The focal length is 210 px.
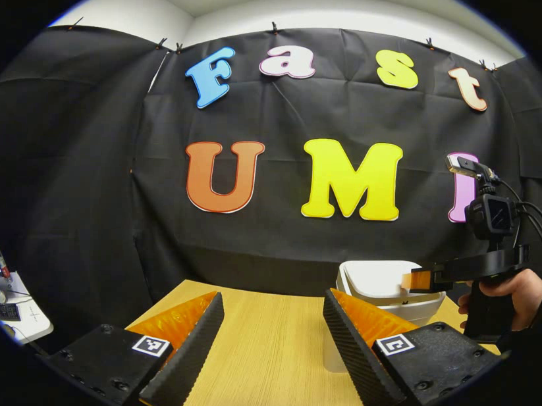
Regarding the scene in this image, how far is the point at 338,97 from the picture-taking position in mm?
669

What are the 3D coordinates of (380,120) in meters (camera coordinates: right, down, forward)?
(0.399, -0.349, 0.642)

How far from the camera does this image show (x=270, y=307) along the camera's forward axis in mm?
658

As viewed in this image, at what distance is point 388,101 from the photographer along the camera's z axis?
625mm

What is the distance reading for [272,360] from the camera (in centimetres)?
41.1

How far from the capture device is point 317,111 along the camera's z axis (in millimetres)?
687

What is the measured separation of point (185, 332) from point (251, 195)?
2.190 feet

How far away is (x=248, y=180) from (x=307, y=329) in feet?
2.002

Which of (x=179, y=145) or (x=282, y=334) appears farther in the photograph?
(x=179, y=145)

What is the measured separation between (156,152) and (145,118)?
0.194 meters

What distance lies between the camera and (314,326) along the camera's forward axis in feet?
1.874

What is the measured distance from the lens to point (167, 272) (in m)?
0.803

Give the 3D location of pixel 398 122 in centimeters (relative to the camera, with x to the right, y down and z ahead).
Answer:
(46.7, -34.6, 62.6)

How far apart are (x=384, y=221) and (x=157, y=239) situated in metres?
0.891

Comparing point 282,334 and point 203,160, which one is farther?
point 203,160

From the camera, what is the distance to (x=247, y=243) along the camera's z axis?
2.448 ft

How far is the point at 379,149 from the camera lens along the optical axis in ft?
2.117

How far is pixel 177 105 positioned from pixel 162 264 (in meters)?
0.775

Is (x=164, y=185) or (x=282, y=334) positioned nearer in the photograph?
(x=282, y=334)

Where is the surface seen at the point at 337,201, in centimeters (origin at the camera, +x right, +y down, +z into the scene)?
(22.5, -0.8, 68.9)

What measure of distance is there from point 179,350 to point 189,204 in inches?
29.78
